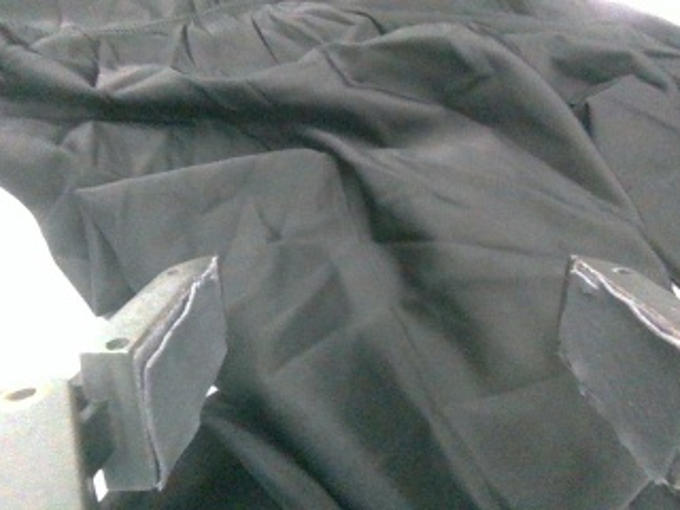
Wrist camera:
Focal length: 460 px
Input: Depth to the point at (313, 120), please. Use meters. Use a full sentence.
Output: The camera sees the point at (313, 120) at a depth of 0.162 metres.
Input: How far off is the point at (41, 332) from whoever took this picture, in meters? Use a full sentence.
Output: The camera is separated from the point at (41, 332) by 0.123 metres.
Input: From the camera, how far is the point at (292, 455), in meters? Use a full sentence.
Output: Along the camera's viewing axis, the point at (292, 455) is 0.096 metres out.
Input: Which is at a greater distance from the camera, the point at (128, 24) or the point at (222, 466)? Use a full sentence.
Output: In terms of distance to the camera, between the point at (128, 24) and the point at (222, 466) the larger belongs to the point at (128, 24).
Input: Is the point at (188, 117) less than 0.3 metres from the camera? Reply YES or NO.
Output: YES
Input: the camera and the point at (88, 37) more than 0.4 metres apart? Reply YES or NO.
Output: NO
